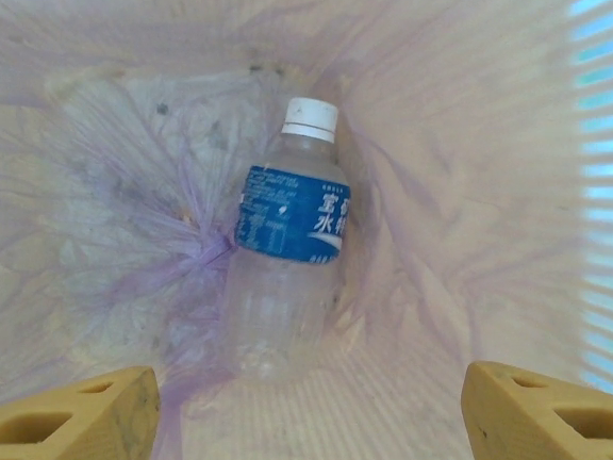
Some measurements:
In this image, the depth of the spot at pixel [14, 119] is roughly 0.22 metres.
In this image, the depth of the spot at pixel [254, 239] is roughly 0.22 metres.
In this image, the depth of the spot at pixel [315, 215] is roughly 0.21 metres.
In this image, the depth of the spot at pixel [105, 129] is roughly 0.25 metres.
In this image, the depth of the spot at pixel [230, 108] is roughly 0.27 metres.
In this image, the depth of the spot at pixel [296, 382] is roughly 0.24 metres.
